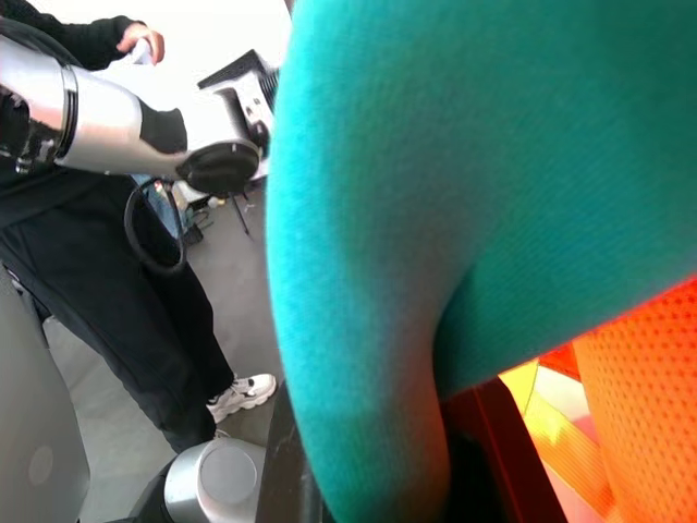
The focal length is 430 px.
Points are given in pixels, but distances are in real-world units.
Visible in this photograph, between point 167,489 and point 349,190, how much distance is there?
0.363 m

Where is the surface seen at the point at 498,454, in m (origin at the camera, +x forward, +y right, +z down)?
(0.061, 0.022, 0.028)

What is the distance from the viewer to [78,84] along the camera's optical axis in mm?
280

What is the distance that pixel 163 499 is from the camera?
12.70 inches

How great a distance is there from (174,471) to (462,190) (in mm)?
368

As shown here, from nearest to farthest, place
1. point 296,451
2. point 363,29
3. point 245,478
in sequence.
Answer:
point 363,29 → point 296,451 → point 245,478

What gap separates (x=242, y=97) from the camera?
337 millimetres

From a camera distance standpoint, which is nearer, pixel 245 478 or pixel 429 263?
pixel 429 263

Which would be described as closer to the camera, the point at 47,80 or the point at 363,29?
the point at 363,29

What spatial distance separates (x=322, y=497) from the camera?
0.183 ft

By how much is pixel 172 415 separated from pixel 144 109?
2.444 ft

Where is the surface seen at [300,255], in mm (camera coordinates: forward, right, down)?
(47, -5, -1)

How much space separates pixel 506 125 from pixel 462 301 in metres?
0.022

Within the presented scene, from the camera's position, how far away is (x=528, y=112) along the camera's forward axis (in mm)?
46

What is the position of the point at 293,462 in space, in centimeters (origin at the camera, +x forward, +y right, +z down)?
(6.1, -0.7, 2.9)

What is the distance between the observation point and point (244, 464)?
373 millimetres

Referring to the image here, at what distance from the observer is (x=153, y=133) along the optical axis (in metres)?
0.306

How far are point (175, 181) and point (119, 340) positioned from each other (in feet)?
1.929

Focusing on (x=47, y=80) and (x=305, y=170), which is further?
(x=47, y=80)

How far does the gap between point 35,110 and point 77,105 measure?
0.024 meters

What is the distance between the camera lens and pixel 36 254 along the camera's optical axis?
685 millimetres

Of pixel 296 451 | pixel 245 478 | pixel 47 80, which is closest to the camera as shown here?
pixel 296 451

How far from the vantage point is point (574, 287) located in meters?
0.053
